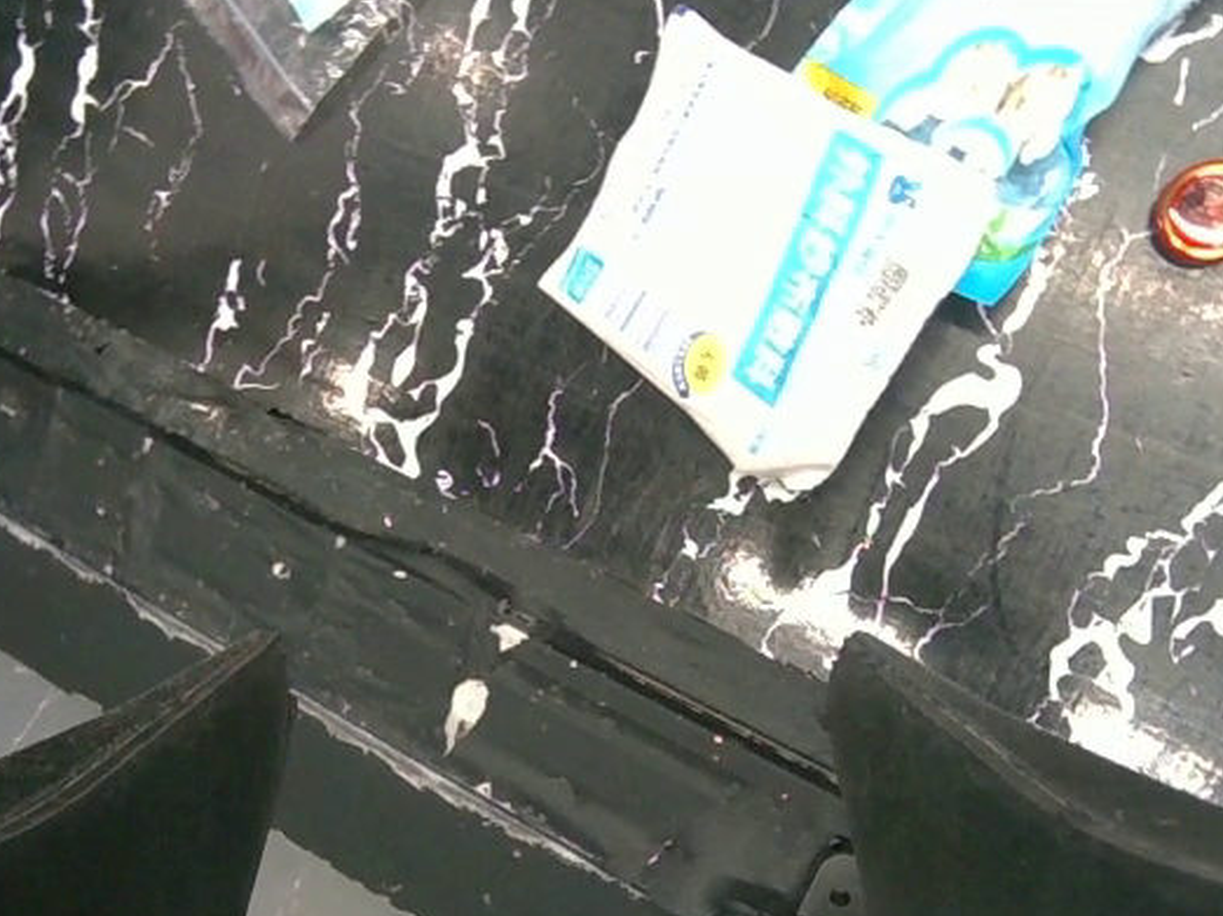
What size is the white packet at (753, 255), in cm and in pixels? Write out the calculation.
Physical span ≈ 8.9 cm
Edge pixels: (673, 399), (837, 108)
Span in the image = √((837 - 673)² + (399 - 108)²) = 334 px
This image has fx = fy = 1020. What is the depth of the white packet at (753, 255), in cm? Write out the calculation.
Depth = focal length · physical span / span in the image = 1020 · 8.9 / 334 = 27.2 cm
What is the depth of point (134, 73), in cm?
38.6
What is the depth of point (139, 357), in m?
0.40
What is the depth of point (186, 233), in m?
0.39
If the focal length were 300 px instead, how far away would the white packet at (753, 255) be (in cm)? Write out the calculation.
Depth = focal length · physical span / span in the image = 300 · 8.9 / 334 = 8.0 cm
